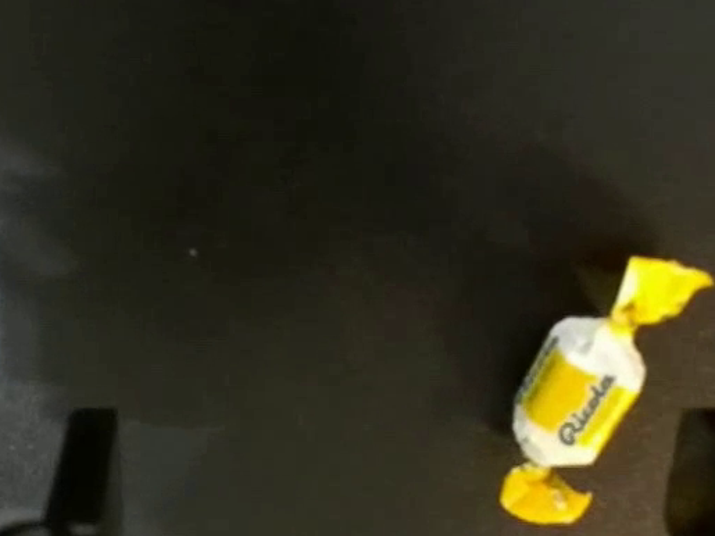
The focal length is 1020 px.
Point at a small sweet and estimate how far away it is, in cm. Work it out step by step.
Position in the image: (586, 378)
Edge pixels: (515, 516), (657, 260)
Span in the image = sqrt((657 - 515)**2 + (516 - 260)**2) = 293 px
Physical span ~ 5.2 cm
Depth = focal length * physical span / span in the image = 1020 * 5.2 / 293 = 18.1 cm
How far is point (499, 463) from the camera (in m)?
0.198
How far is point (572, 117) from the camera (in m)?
0.173
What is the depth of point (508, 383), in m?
0.192
